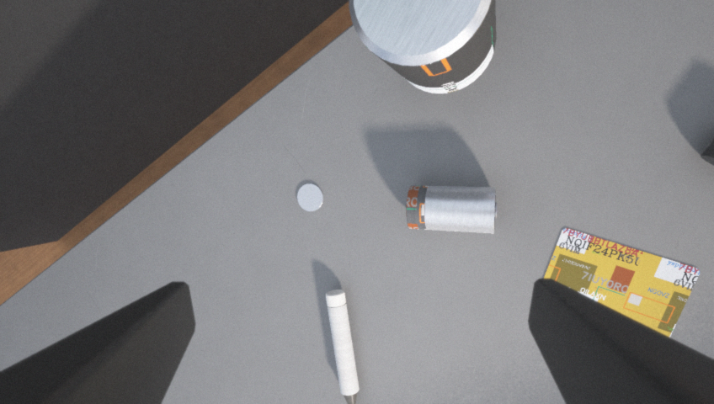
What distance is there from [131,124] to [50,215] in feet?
1.56

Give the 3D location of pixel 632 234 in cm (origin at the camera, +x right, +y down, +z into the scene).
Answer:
(18.8, 2.2, 27.8)

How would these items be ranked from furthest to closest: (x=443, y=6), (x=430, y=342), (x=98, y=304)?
(x=98, y=304) > (x=430, y=342) > (x=443, y=6)

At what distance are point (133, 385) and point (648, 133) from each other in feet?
1.03

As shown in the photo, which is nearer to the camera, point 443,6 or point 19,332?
point 443,6

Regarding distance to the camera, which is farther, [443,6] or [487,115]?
[487,115]

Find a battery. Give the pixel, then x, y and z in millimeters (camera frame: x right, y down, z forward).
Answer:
[452, 208], at (67, 4, 284)

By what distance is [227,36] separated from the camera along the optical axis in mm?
846

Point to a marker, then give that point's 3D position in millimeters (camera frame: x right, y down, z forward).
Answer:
[343,344], at (-12, 120, 343)

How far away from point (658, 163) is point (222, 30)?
2.595ft

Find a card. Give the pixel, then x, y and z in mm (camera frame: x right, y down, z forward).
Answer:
(623, 279), at (185, 53, 282)

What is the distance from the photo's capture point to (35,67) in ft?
2.15

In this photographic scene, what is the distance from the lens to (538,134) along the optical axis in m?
0.29

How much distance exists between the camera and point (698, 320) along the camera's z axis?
0.890 ft

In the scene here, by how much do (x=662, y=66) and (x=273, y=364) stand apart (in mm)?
388

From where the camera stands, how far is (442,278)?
1.066 ft

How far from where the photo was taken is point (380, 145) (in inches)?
12.99

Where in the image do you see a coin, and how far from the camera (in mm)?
(310, 197), 353 mm

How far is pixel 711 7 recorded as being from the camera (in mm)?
251

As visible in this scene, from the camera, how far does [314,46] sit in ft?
3.30

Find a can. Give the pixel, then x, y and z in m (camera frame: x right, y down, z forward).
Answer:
[429, 39], at (0.036, -0.081, 0.202)

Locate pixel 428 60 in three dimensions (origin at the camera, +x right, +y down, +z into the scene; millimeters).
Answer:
(36, -72, 206)
